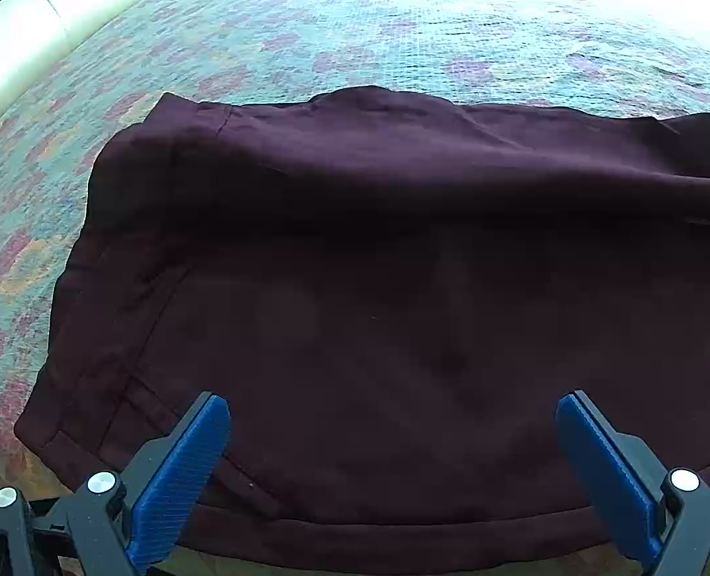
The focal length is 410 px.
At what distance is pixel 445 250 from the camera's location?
0.215 metres

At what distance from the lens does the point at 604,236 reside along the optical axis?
0.681ft

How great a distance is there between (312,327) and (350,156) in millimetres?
110

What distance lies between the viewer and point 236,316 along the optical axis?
0.683 ft

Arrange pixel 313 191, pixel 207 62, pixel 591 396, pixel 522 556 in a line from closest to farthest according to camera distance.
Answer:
pixel 522 556, pixel 591 396, pixel 313 191, pixel 207 62

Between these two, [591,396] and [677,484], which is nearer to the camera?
[677,484]

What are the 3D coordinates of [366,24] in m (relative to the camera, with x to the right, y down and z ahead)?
(0.008, -0.362, 0.474)

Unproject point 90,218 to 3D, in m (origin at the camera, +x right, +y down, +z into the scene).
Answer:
(-0.205, -0.052, 0.261)

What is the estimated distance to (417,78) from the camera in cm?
35.9

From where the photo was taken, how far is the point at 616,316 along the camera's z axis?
183 mm

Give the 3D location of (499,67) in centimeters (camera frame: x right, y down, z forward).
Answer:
(14.8, -23.4, 36.4)

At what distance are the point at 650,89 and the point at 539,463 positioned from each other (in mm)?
436

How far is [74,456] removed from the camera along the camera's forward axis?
16.8 centimetres

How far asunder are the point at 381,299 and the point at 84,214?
296 mm

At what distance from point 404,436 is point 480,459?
0.035m

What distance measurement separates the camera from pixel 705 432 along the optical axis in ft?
0.459

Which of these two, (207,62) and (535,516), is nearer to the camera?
(535,516)

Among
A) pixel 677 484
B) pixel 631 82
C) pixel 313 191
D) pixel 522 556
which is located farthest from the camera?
pixel 631 82

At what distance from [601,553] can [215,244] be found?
0.878 feet

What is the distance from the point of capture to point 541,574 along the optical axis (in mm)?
128

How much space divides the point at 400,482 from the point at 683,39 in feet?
2.686

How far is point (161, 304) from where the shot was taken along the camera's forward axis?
21.5cm

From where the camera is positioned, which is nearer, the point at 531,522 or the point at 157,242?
the point at 531,522
